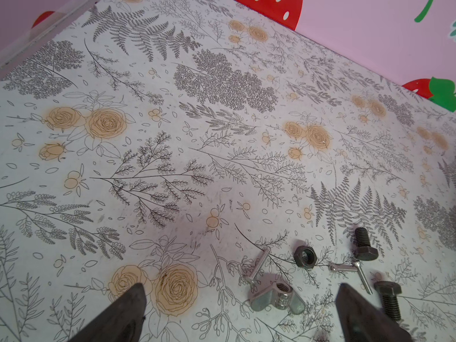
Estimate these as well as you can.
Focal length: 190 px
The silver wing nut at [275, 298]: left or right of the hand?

right

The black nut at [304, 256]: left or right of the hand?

right

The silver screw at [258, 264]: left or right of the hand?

right

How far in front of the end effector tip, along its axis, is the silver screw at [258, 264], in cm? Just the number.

8.0

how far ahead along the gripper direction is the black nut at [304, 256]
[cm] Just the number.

9.3

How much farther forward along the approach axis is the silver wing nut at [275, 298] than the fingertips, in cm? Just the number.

5.3

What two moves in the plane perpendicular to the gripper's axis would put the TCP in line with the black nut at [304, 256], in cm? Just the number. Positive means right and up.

(6.6, -7.8)

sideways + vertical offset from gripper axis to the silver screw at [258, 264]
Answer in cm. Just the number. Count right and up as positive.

(1.5, -7.5)

